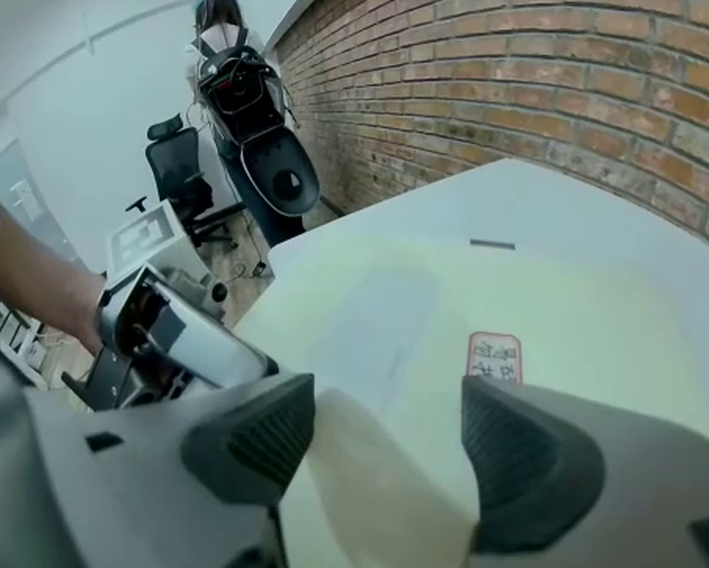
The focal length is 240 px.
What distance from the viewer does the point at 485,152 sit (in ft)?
1.737

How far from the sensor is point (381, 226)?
0.332 m

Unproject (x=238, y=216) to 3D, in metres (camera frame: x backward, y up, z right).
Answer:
(-2.323, 0.679, -1.222)

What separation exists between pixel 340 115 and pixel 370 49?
47.5cm

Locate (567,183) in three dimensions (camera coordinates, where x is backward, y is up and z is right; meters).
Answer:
(-0.342, 0.198, 0.429)

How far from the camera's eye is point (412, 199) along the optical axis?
1.232 ft

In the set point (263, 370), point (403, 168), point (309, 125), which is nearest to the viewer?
point (263, 370)

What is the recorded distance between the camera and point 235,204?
228.2 cm

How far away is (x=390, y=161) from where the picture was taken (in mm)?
949

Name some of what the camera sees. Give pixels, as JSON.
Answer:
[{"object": "pale folder", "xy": [564, 310]}]

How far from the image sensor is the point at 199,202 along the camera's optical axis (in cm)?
168.7

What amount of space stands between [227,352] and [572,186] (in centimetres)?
58.4

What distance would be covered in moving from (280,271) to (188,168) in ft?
7.003

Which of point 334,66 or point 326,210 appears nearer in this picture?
point 334,66

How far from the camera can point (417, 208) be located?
13.82 inches

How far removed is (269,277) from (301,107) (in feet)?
4.466

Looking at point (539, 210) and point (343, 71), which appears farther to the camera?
point (343, 71)

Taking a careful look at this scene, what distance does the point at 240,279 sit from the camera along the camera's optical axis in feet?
5.353
